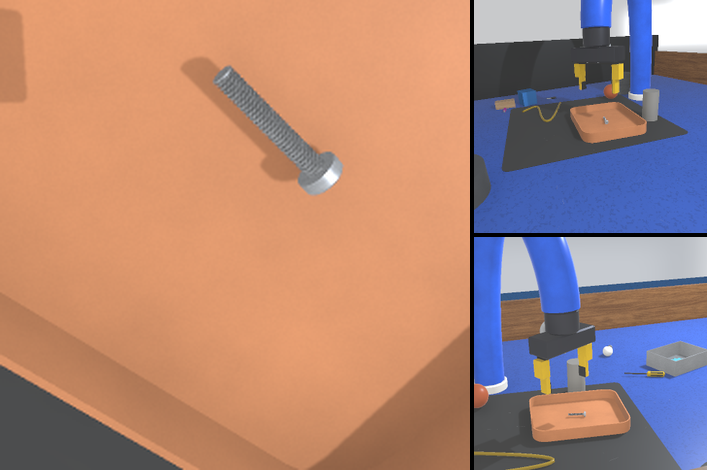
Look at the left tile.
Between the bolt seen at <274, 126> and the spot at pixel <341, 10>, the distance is 3.2 centimeters.
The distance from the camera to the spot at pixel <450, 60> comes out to 16.9 centimeters.
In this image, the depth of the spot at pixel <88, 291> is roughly 19.2 centimeters.
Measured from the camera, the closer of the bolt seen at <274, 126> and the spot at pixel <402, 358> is the bolt seen at <274, 126>.
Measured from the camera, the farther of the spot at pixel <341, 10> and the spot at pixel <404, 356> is the spot at pixel <404, 356>.
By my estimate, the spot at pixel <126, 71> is 16.3 centimeters from the camera.
